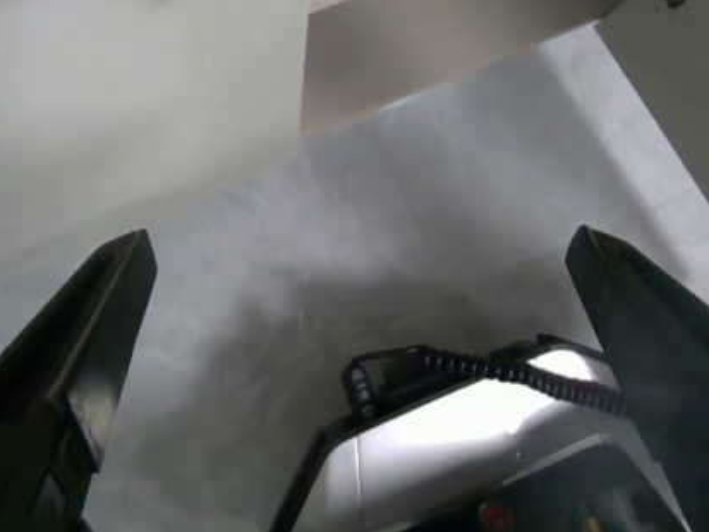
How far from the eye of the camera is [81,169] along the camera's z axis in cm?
33.4

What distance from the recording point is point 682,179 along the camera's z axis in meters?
0.786

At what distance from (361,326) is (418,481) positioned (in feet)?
0.850

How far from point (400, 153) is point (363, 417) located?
37.6 centimetres

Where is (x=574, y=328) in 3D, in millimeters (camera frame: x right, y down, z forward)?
(296, 85, 773)

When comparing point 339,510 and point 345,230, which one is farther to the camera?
point 345,230

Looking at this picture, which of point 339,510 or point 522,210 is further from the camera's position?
point 522,210

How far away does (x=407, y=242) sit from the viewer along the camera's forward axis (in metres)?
0.744

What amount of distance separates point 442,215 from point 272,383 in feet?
1.029

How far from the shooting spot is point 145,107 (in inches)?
11.27

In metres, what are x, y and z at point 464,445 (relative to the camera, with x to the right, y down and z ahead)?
(0.098, 0.162, 0.508)

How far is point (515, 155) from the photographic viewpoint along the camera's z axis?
2.511 ft

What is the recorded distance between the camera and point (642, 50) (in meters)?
0.619

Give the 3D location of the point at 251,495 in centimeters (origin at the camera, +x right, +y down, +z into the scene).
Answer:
(-13.6, 30.1, 72.2)

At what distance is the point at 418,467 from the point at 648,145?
0.562m

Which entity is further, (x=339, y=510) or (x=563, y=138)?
(x=563, y=138)

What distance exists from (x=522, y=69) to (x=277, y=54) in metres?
0.561

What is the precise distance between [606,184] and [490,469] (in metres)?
0.449

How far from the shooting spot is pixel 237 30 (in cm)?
25.2

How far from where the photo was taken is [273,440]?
72.6 cm

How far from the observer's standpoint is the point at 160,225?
27.62 inches
